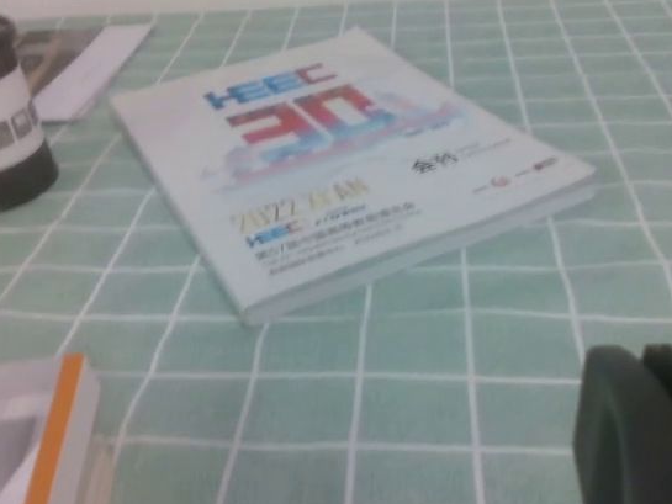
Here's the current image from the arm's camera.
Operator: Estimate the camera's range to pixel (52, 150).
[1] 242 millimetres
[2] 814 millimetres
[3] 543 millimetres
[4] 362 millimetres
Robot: [3] 543 millimetres
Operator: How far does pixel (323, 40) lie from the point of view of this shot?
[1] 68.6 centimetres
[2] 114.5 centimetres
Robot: [1] 68.6 centimetres
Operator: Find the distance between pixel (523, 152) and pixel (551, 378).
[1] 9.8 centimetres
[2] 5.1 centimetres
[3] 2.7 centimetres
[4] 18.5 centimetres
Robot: [4] 18.5 centimetres
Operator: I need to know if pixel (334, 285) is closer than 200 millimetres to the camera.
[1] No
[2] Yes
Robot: [1] No
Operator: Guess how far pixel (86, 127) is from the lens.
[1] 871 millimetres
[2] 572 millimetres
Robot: [2] 572 millimetres
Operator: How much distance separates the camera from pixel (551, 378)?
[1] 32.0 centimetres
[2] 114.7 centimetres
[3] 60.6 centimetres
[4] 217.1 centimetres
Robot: [1] 32.0 centimetres
